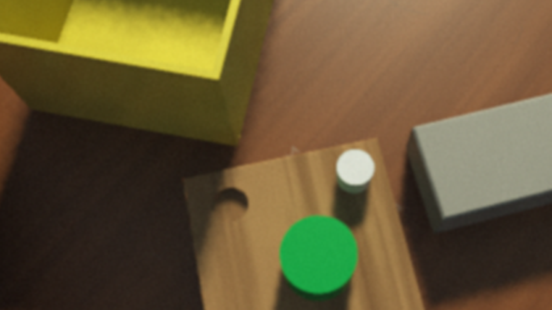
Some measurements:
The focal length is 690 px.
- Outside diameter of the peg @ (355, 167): 1cm
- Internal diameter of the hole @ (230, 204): 1cm
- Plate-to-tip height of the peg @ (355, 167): 1cm
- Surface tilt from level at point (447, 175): 0 deg
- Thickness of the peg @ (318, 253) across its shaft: 2cm
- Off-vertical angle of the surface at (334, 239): 90 deg
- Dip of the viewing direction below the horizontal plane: 70 deg
